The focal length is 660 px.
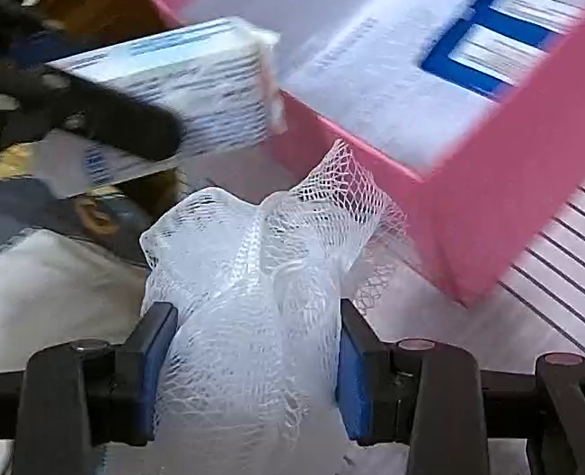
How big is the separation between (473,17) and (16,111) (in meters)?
0.31

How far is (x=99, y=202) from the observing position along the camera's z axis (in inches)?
38.36

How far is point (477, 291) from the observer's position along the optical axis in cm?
29.5

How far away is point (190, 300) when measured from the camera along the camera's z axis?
0.464ft

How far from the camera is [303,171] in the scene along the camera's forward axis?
34.3 cm

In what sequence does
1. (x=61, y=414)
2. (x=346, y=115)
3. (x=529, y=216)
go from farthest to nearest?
(x=346, y=115) > (x=529, y=216) > (x=61, y=414)

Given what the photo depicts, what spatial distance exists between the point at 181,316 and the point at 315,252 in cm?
3.2

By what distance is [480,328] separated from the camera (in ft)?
0.97

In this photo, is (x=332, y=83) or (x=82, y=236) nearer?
(x=332, y=83)

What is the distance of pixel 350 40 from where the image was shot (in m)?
0.42

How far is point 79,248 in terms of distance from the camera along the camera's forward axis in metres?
0.81

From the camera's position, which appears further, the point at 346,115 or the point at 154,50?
the point at 346,115

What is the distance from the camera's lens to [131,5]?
109.3cm

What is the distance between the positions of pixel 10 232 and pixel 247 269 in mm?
762

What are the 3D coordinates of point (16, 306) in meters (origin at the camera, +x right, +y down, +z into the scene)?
(-0.321, 0.086, 0.738)

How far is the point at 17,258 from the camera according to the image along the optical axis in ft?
2.56

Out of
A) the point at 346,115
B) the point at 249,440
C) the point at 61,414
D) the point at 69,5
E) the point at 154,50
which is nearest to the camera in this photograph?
the point at 61,414

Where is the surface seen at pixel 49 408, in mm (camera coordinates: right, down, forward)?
(-30, 22, 80)

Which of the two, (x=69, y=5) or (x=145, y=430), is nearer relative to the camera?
(x=145, y=430)

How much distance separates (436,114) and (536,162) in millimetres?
111

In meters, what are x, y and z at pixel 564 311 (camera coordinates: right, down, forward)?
(0.123, 0.035, 0.284)

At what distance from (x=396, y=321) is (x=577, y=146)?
116 millimetres

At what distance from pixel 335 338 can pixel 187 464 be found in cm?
4.0
